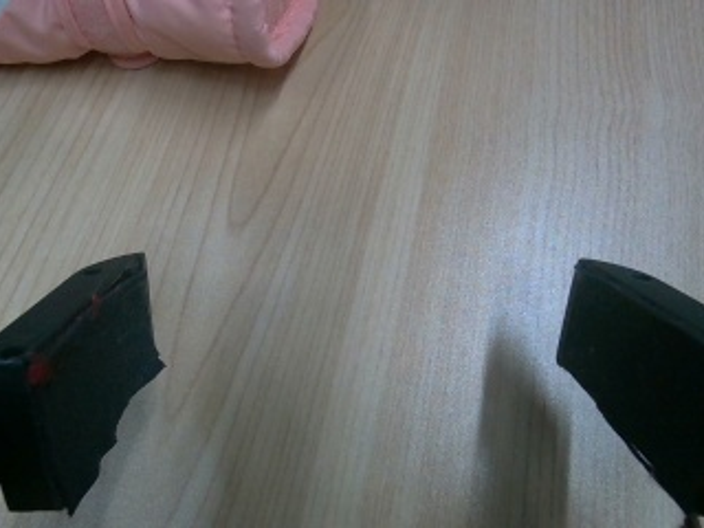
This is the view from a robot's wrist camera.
**From the camera's viewpoint, is the spot at <656, 214> closer in than the spot at <86, 460>?**
no

**How far is the spot at <168, 78> located from the spot at <218, 443>? Roughly is fine. Spell it out.**
eleven centimetres

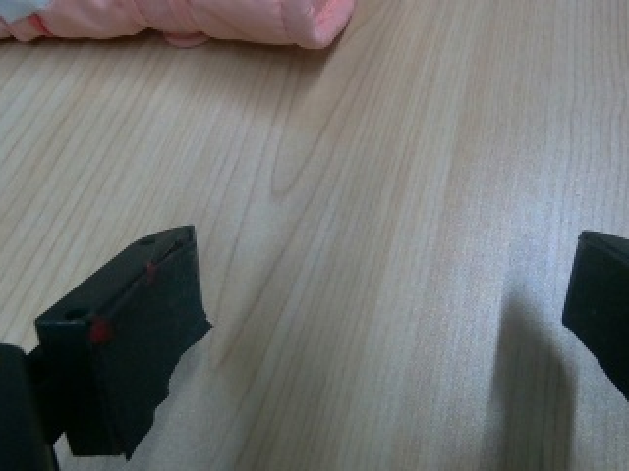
**From the camera's viewpoint, is the spot at <305, 293> closer in than the spot at <276, 114>?**
yes

**How far is the spot at <97, 189> located from the spot at <73, 101>? Roughly is fine. Spell it out.**
four centimetres

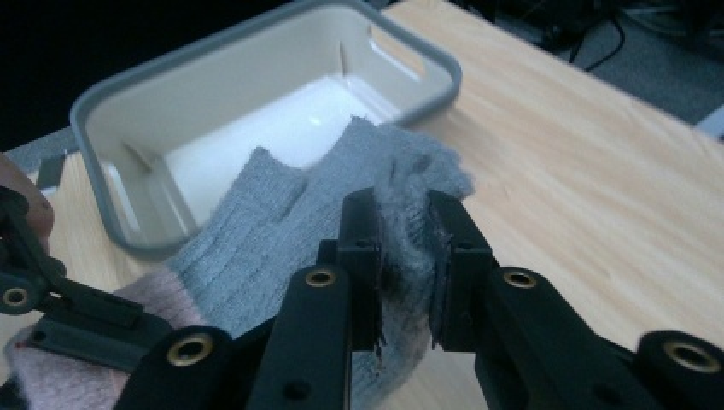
**From the camera's viewpoint, is the spot at <128, 344> closer in than the spot at <128, 122>?**
yes

**How far is the spot at <91, 246> located from the spot at <72, 40>? Roughly is fine. Spell it out.**
ninety-two centimetres

